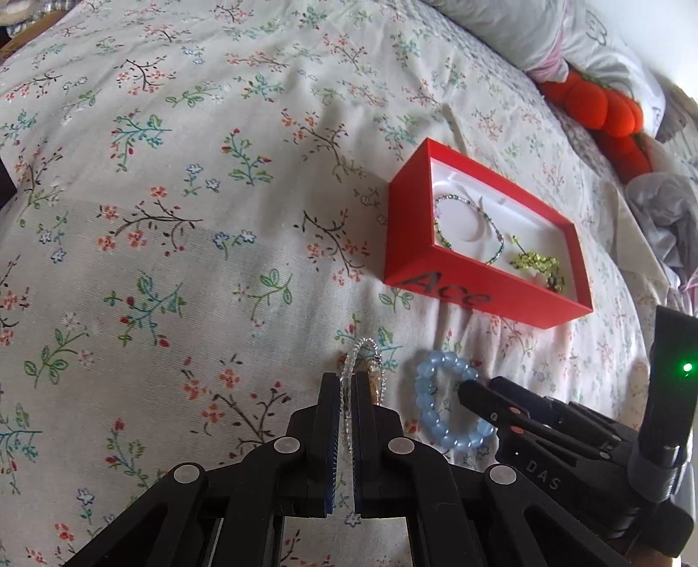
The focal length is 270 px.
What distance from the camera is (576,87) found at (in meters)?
0.552

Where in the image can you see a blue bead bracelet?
(441, 405)

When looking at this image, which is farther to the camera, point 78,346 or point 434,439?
point 434,439

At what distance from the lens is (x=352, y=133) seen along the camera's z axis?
0.242m

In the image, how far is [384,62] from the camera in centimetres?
33.0

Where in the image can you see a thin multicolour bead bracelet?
(469, 227)

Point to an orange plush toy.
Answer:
(611, 114)

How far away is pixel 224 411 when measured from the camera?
143 mm

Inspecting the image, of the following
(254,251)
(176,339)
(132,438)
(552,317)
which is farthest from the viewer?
(552,317)

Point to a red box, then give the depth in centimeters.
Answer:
(458, 289), 20.8 centimeters

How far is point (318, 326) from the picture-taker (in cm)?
18.1

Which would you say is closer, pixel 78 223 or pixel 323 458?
pixel 323 458

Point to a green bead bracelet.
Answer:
(541, 266)

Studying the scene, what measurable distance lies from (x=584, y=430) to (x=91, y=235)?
0.316 m

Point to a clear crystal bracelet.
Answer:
(364, 349)

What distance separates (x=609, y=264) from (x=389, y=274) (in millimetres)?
445

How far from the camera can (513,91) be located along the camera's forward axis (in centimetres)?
39.6

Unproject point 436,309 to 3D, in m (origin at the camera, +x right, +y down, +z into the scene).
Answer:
(0.062, 0.011, 0.225)

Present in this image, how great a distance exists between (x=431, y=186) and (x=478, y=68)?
0.359 meters

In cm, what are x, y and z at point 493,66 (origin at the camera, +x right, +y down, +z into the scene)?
(25.9, -41.3, 43.1)

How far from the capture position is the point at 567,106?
23.54 inches

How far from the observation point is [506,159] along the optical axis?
37.2 cm

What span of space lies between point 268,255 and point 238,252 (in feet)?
0.056
